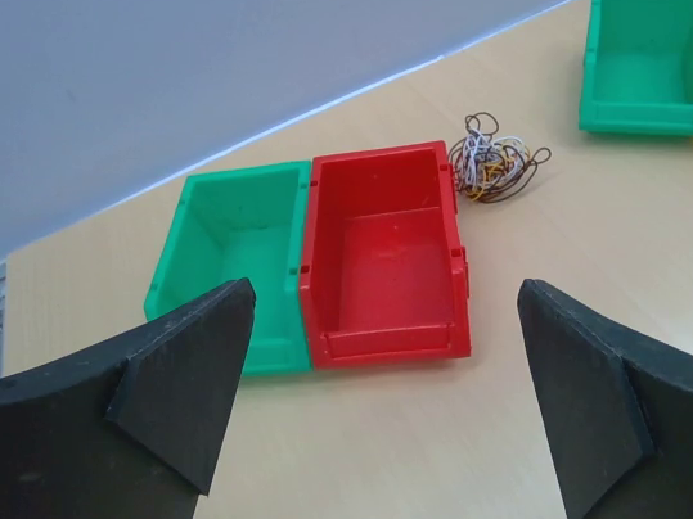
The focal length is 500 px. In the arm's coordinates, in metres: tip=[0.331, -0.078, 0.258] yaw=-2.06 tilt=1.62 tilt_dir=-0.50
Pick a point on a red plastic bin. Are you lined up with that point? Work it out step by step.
Red plastic bin: at (385, 285)
Going straight down, the gripper lands at: (461, 504)
Offset right in the image ≈ -0.052 m
Offset up in the image ≈ 0.175 m
Image right, in the arm's axes = (cos(yaw), sin(yaw)) = (cos(-2.06), sin(-2.06)) = (-0.470, -0.883)
Image up, in the arm's axes = (-sin(yaw), cos(yaw)) = (0.883, -0.470)
Move = offset right · image right + offset up · image up = -0.052 · (-0.470, -0.883) + 0.175 · (0.883, -0.470) = (0.179, -0.036) m
Goal = tip + move = (0.331, -0.078) + (0.179, -0.036) = (0.510, -0.114) m
Length of the move = √(0.179² + (-0.036)²) = 0.183 m
Lined up (within 0.02 m)? 0.183 ≥ 0.02, so no
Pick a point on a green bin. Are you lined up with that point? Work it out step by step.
Green bin: at (237, 228)
Going straight down, the gripper lands at: (461, 504)
Offset right in the image ≈ -0.202 m
Offset up in the image ≈ 0.253 m
Image right, in the arm's axes = (cos(yaw), sin(yaw)) = (cos(-2.06), sin(-2.06)) = (-0.470, -0.883)
Image up, in the arm's axes = (-sin(yaw), cos(yaw)) = (0.883, -0.470)
Move = offset right · image right + offset up · image up = -0.202 · (-0.470, -0.883) + 0.253 · (0.883, -0.470) = (0.318, 0.059) m
Goal = tip + move = (0.331, -0.078) + (0.318, 0.059) = (0.649, -0.019) m
Length of the move = √(0.318² + 0.059²) = 0.323 m
Lined up (within 0.02 m)? 0.323 ≥ 0.02, so no
